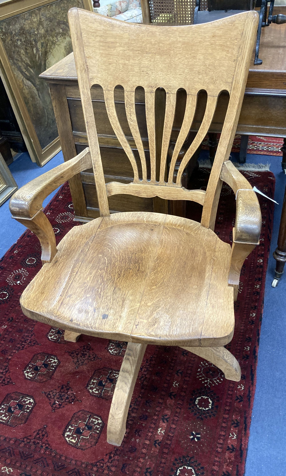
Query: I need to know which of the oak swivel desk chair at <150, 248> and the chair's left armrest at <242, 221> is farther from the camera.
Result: the oak swivel desk chair
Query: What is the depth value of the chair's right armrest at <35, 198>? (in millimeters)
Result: 1343 mm
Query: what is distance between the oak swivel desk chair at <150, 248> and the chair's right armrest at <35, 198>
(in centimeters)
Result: 34.0 cm
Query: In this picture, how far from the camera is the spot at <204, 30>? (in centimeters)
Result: 134.7 cm
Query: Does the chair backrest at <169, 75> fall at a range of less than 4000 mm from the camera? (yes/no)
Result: yes
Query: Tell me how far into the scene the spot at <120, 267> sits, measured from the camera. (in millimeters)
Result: 1433 mm
